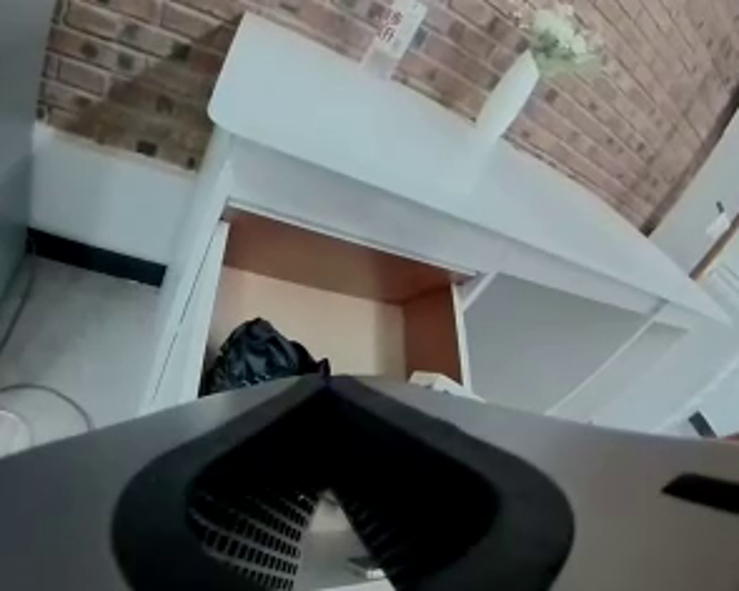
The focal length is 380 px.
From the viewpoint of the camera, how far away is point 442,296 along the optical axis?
0.465m

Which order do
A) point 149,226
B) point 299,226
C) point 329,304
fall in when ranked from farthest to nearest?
point 149,226 → point 329,304 → point 299,226

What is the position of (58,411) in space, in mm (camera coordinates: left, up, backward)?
(569, -258, -593)

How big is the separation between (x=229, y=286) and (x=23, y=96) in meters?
0.532

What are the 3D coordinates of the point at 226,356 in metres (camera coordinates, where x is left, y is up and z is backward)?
(0.114, -0.053, -0.299)

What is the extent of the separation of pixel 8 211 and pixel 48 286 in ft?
0.747

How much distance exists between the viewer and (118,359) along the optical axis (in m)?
0.730

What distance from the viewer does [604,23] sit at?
759 mm

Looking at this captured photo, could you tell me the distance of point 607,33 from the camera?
0.783 m

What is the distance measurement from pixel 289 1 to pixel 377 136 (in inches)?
19.88

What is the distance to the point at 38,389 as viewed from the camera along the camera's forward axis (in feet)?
1.930

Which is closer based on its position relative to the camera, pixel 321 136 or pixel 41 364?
pixel 321 136

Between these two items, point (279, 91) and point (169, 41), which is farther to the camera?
point (169, 41)

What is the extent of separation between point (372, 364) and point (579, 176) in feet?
3.490

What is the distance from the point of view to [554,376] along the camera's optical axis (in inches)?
30.35

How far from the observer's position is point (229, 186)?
26.4cm

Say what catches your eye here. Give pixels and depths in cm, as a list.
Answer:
- slim white vase (512, 96): 68.8 cm

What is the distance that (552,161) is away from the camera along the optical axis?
105.4 centimetres
